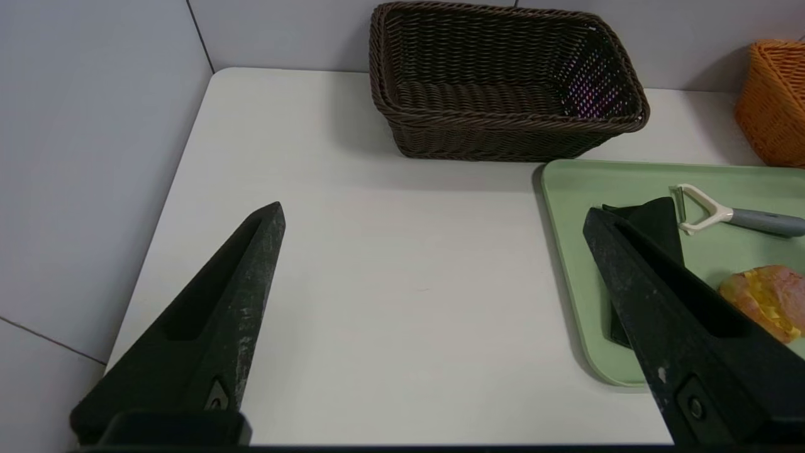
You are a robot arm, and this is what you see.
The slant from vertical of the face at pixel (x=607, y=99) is 11°.
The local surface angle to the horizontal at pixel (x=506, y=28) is 87°.
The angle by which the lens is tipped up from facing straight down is 33°.
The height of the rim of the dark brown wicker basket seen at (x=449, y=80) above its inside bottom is 9.2 centimeters.
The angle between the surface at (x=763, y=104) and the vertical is 20°.
